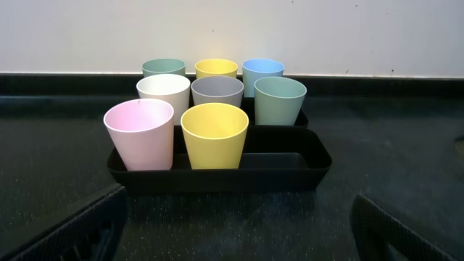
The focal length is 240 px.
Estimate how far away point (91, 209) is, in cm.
7.8
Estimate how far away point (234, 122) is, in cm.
28.6
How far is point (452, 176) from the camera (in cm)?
31.7
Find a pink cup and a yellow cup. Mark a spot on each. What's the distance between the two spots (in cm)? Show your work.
Pink cup: at (139, 122), depth ≈ 29.7 cm
Yellow cup: at (213, 122), depth ≈ 29.6 cm
Gap in the image plane ≈ 9.4 cm
Depth gap = 29.7 - 29.6 = 0.1 cm
Distance = sqrt(gap in the image plane^2 + depth gap^2) = sqrt(9.4^2 + 0.1^2) = 9.4 cm
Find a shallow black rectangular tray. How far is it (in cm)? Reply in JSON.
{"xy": [286, 162], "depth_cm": 33.2}
